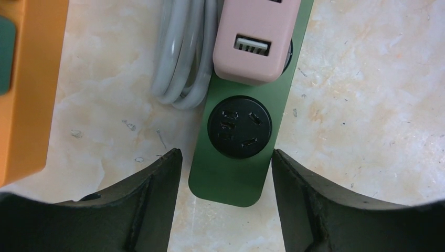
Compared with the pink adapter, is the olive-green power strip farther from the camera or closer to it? farther
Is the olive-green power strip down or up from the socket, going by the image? down
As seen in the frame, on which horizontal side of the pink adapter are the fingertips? left
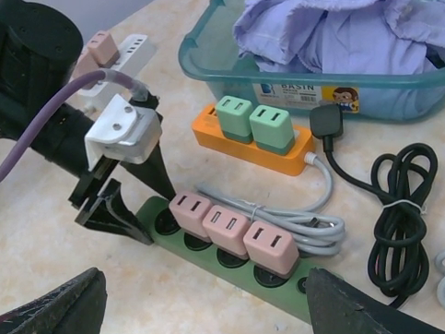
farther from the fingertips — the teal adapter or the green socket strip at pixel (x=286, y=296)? the teal adapter
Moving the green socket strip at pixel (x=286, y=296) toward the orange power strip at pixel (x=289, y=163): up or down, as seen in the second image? up
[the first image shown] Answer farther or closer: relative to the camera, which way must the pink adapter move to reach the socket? farther
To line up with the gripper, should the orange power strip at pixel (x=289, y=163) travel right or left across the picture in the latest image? left
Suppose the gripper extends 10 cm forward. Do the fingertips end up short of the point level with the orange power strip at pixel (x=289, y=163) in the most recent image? yes
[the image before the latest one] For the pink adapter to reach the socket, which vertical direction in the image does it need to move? down
